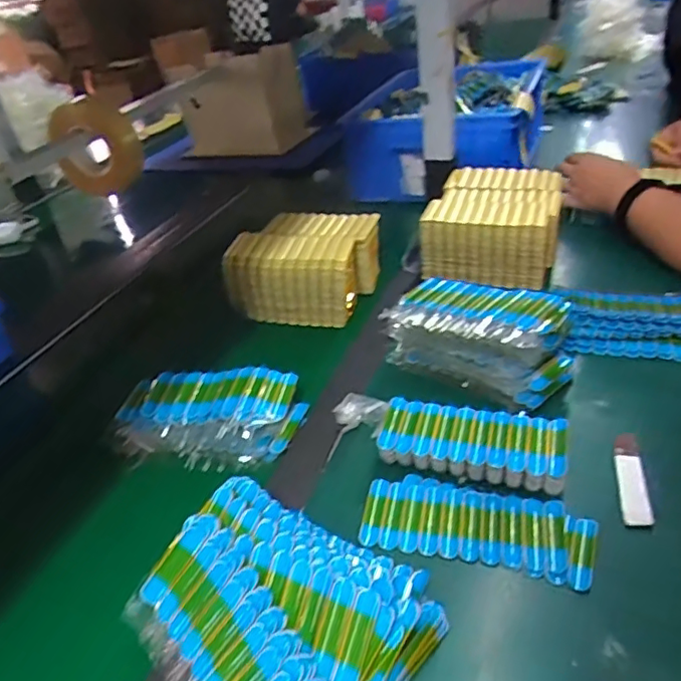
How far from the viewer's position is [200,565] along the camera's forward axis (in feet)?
1.255

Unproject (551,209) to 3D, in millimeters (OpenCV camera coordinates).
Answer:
(287, -178, 782)

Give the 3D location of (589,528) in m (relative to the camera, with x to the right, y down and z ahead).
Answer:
(0.191, 0.145, 0.443)

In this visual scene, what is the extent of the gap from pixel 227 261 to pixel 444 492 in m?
0.404

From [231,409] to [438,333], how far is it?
219 millimetres

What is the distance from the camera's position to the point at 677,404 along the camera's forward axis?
53.4cm

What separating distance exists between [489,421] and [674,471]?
157 millimetres

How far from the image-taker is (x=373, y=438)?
1.805 ft

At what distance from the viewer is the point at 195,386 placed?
599 mm

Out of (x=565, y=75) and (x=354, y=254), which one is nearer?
(x=354, y=254)

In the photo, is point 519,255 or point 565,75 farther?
point 565,75

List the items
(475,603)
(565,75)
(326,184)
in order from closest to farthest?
(475,603), (326,184), (565,75)

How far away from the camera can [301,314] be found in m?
0.740

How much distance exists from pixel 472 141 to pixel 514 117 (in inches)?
2.92

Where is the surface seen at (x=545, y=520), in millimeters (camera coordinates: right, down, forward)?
(161, 141, 451)

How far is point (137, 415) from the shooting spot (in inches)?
22.64

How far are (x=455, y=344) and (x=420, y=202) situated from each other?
48.3 centimetres

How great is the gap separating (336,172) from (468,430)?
102.0 cm

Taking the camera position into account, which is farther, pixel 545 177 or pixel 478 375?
pixel 545 177

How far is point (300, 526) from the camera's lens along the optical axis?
0.387m

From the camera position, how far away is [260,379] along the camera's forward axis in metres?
0.579

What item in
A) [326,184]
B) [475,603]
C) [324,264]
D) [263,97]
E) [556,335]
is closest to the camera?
[475,603]

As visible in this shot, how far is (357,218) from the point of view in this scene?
0.812m
